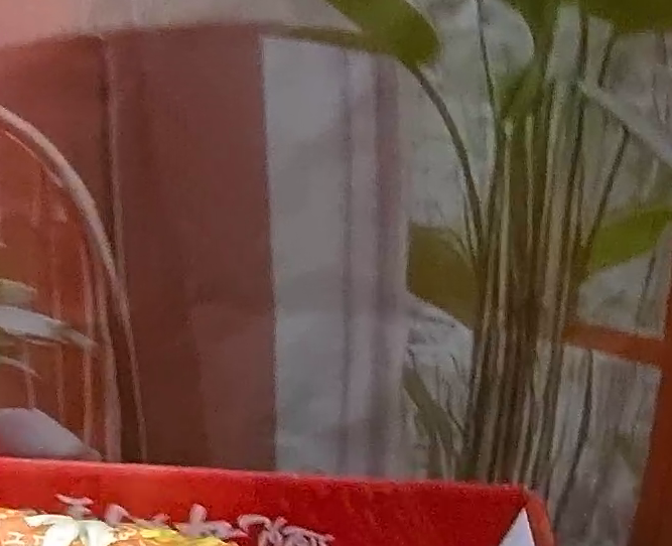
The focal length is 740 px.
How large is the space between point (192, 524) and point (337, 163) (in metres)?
0.29

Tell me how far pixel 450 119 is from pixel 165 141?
0.19 meters

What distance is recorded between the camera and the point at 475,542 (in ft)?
0.92

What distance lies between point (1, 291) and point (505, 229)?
37.8 cm

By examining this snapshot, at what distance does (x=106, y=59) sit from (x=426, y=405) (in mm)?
334

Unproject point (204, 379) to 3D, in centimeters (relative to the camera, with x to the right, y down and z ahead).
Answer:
(-9.9, 7.9, 55.5)

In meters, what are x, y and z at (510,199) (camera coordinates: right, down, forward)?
(0.118, -0.053, 0.501)

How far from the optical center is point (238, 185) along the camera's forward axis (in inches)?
20.44

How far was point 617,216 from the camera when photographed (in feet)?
1.62

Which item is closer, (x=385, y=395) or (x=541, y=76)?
(x=541, y=76)

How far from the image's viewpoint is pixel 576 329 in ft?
1.69

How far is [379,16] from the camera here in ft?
1.58

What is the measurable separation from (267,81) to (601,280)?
260 mm

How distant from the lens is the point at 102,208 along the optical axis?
0.53 metres

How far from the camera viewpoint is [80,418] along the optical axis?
57.4 centimetres

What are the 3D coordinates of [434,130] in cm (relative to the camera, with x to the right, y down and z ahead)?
(6.7, -9.6, 49.7)

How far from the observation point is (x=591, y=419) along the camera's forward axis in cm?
52.5

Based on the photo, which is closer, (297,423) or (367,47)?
(367,47)

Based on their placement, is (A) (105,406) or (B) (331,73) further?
(A) (105,406)

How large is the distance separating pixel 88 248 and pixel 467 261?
272mm

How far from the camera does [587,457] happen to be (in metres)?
0.53
